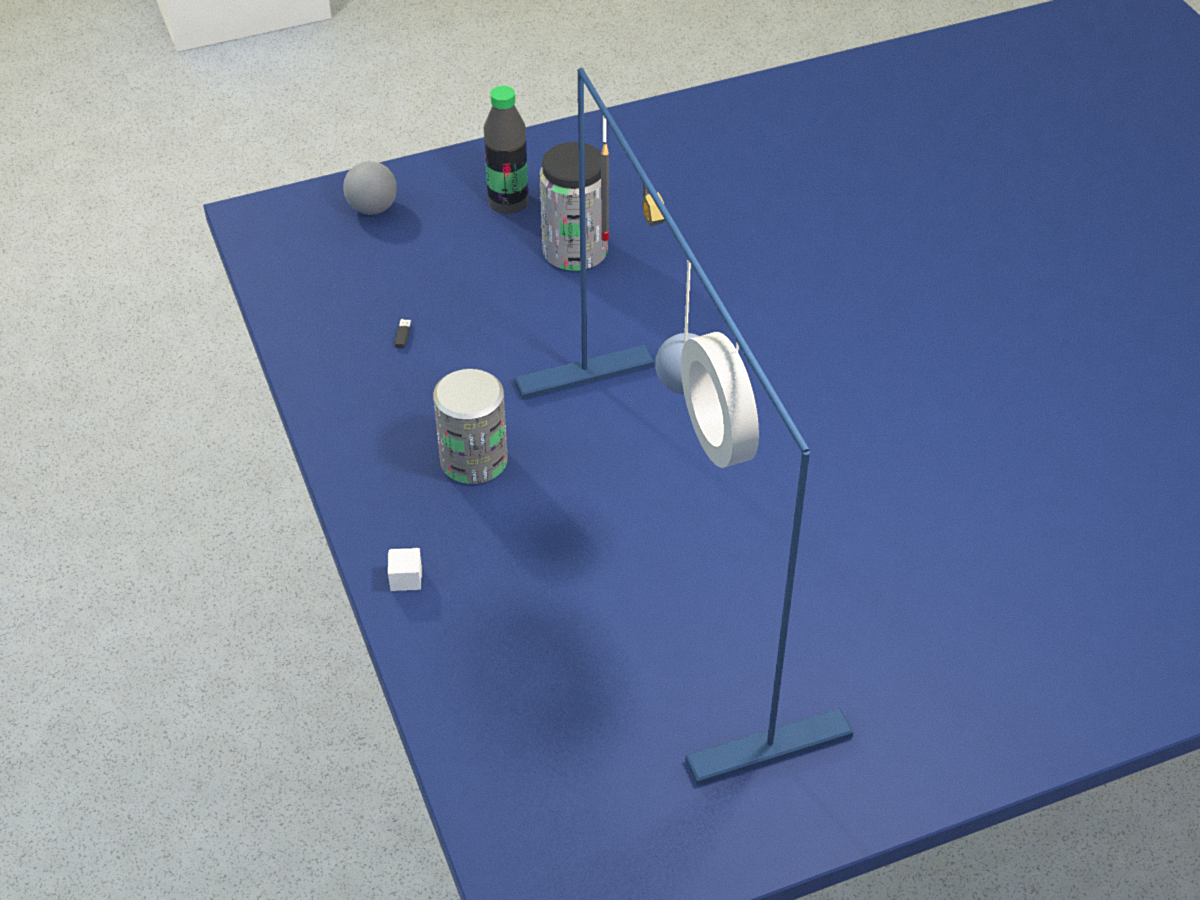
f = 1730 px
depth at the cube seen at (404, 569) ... 1.8 m
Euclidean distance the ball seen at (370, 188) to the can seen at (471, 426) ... 0.5 m
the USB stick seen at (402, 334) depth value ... 2.0 m
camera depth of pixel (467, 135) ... 3.7 m
